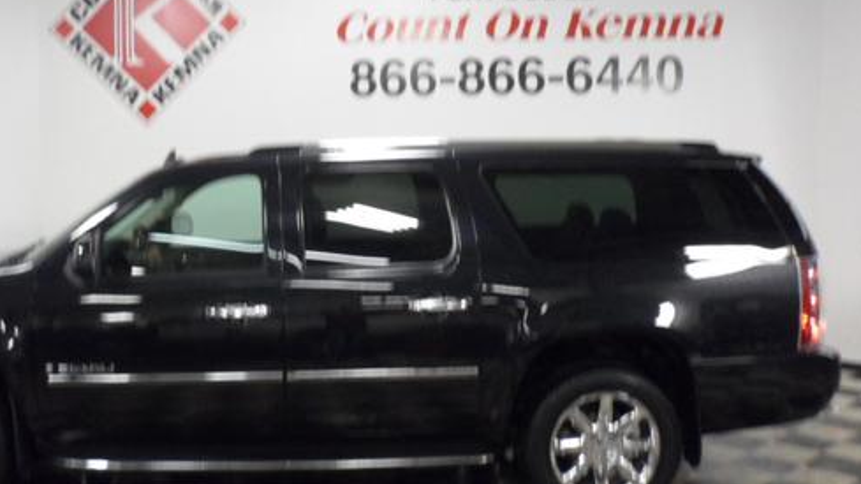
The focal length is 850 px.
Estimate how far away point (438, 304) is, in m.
4.11
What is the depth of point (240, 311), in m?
4.11
